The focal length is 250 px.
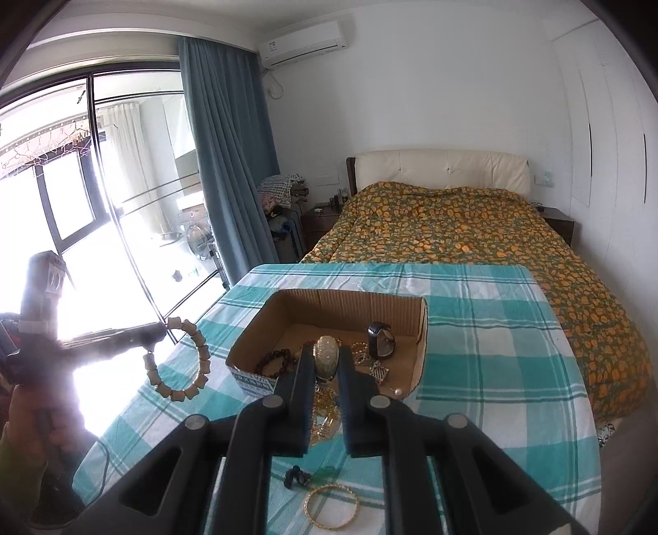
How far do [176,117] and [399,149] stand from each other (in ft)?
7.91

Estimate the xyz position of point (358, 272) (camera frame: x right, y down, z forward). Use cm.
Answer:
(9.4, -3.4, 69.7)

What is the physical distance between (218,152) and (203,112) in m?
0.34

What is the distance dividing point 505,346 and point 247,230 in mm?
1847

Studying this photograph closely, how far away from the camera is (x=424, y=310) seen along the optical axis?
382 millimetres

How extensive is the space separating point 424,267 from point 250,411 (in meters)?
0.66

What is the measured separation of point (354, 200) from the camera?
6.799ft

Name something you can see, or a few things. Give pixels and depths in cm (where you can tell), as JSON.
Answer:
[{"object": "gold bangle", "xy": [331, 510]}, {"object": "glass door", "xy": [82, 205]}, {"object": "oval pendant", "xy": [326, 360], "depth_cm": 11.6}, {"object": "bed", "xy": [452, 222], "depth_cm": 162.1}, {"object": "box", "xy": [255, 333], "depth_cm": 44.6}, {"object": "black watch", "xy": [380, 337], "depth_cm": 39.6}]

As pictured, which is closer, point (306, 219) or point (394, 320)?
point (394, 320)

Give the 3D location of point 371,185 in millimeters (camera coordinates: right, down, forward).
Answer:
(410, -851, 2034)

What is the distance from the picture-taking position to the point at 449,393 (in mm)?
329

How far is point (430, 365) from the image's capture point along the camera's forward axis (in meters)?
0.38

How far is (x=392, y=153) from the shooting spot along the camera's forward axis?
1.98 m

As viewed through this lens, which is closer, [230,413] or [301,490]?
[301,490]

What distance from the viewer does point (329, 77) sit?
1.82 meters

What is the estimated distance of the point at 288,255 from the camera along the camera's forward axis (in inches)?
95.72

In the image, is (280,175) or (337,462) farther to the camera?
(280,175)

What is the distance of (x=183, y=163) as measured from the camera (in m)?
2.30
